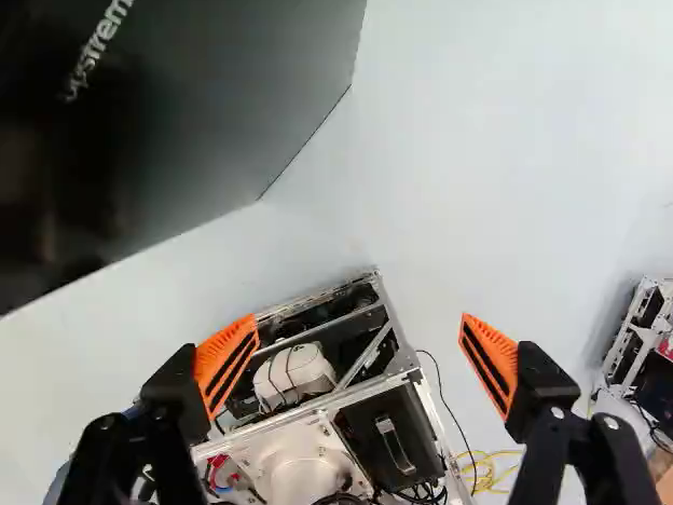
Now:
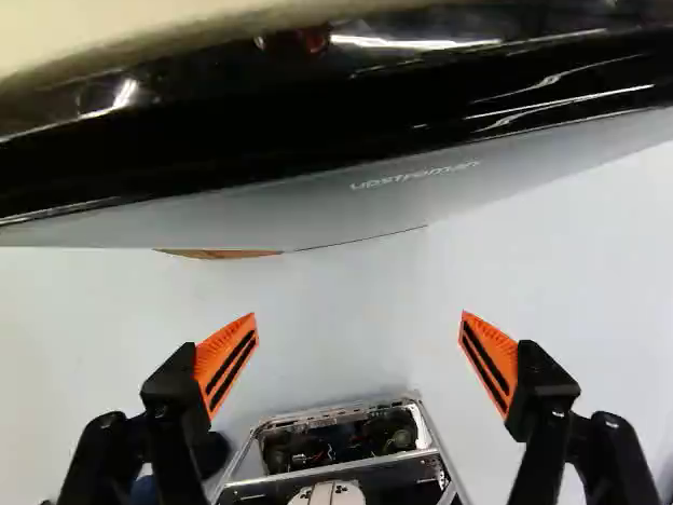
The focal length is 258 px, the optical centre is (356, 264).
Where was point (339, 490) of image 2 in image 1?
[297, 348]
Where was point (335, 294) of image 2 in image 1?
[274, 191]
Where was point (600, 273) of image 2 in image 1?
[551, 103]
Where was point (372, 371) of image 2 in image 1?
[332, 258]
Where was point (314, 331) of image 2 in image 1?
[265, 234]
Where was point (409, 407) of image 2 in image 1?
[368, 280]
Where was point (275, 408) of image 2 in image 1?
[254, 310]
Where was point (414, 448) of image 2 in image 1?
[375, 310]
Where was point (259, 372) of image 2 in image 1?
[228, 284]
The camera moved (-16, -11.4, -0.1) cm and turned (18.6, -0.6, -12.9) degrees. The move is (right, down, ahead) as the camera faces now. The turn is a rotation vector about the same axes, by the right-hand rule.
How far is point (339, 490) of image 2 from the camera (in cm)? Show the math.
Match in image 1: (297, 348)
Lens distortion: small
Corrected for the turn = (297, 348) rotated by (-18.6, 0.6, 12.9) degrees = (259, 435)
Shift in x = 259 - 339 = -80 px
Pixels from centre = 259 - 356 = -97 px
Depth = (focal length * move right - pixels from centre * move ahead) / shift = (258 * (-16) - (-97) * (-0.1)) / (-80) = (-4128 - 9.7) / (-80) = -4137.7 / (-80) = 51.7 cm
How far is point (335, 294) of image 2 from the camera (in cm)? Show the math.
Match in image 1: (274, 191)
Lens distortion: small
Corrected for the turn = (274, 191) rotated by (-18.6, 0.6, 12.9) degrees = (289, 261)
Shift in x = 289 - 335 = -46 px
Pixels from centre = 289 - 356 = -67 px
Depth = (focal length * move right - pixels from centre * move ahead) / shift = (258 * (-16) - (-67) * (-0.1)) / (-46) = (-4128 - 6.7) / (-46) = -4134.7 / (-46) = 89.9 cm
